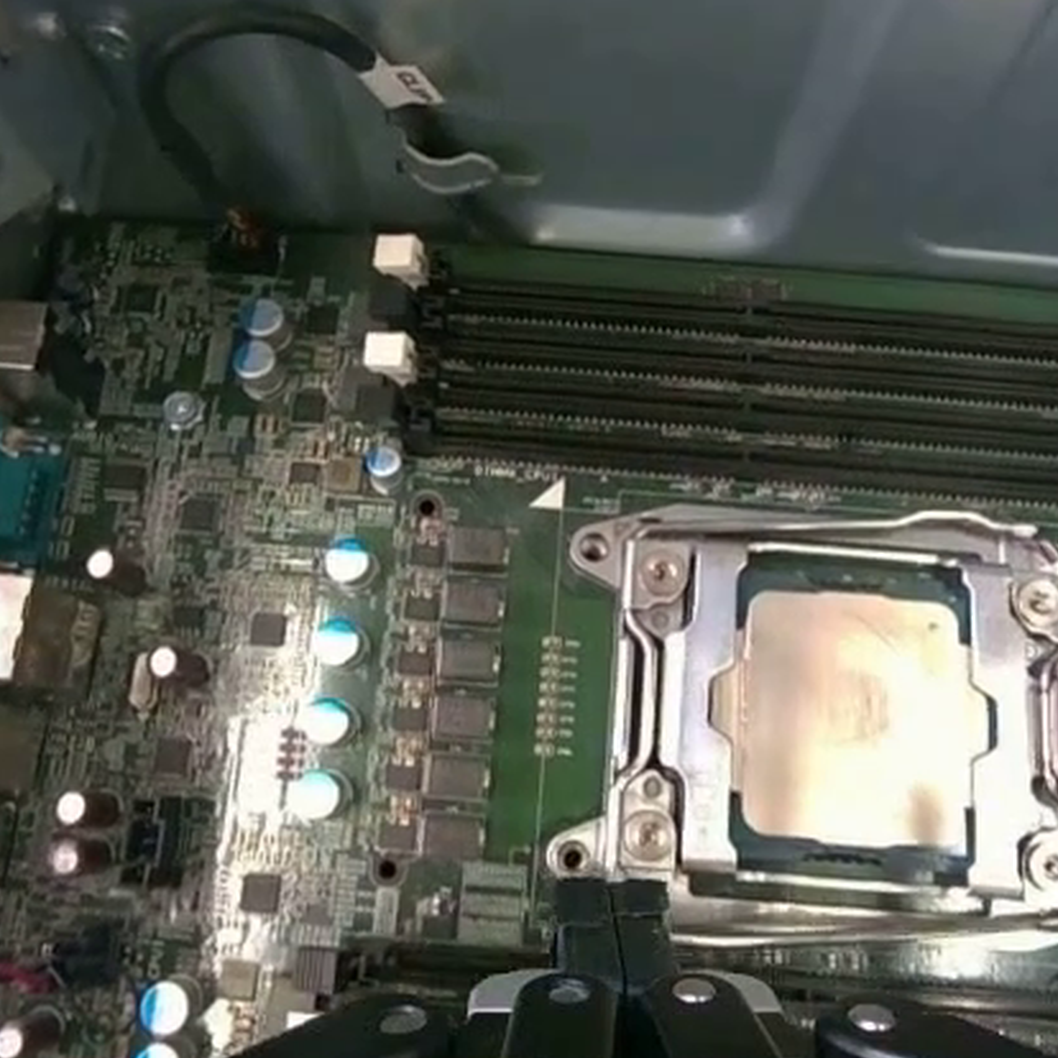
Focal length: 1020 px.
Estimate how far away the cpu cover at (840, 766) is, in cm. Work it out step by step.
Physical size ~ 7.4 cm
Edge pixels: (840, 522), (840, 939)
Size in pixels = 939 - 522 = 417 px
Distance from the camera = focal length * physical size / size in pixels = 1020 * 7.4 / 417 = 18.1 cm
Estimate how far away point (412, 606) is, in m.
0.19
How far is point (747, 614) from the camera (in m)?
0.18
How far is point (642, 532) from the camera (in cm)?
18.8
